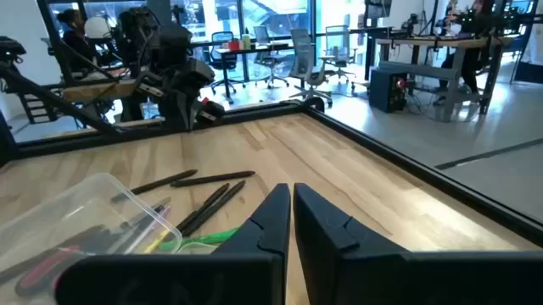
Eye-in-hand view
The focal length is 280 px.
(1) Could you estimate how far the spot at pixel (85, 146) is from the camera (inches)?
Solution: Roughly 25.8 inches from the viewpoint.
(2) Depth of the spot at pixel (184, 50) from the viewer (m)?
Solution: I'd say 0.549 meters.
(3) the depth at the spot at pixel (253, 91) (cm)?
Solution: It's about 410.1 centimeters away.
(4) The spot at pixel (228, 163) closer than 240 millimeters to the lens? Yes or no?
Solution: No.
